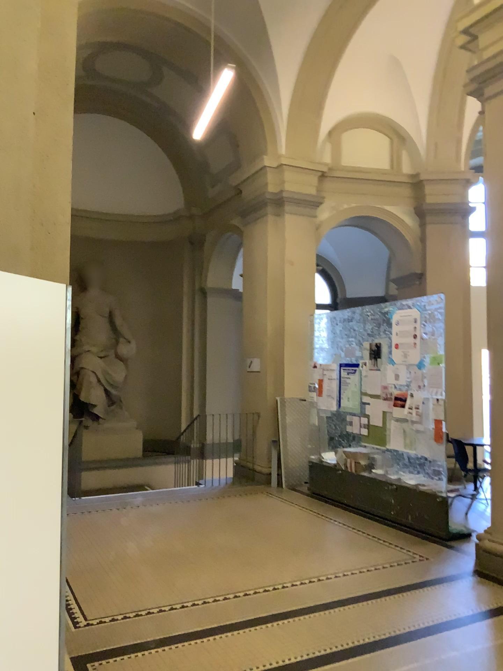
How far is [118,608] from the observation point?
3734 mm

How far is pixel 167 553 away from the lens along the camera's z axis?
4.91 metres

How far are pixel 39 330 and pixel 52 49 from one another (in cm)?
151

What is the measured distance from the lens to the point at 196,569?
14.9 ft

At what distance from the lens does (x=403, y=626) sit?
357cm

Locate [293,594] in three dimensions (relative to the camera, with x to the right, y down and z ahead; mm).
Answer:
(312, 1936, 4059)

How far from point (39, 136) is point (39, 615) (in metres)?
1.99

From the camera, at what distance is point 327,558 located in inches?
193

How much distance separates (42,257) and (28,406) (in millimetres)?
829

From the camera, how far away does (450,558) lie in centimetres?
483

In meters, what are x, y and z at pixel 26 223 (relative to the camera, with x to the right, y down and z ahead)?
(-0.97, -0.46, 2.43)

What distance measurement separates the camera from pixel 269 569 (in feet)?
15.0

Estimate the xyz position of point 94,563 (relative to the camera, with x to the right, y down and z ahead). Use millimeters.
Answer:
(-1271, 1915, 4551)

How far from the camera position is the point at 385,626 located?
3574mm

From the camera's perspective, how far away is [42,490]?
76.9 inches
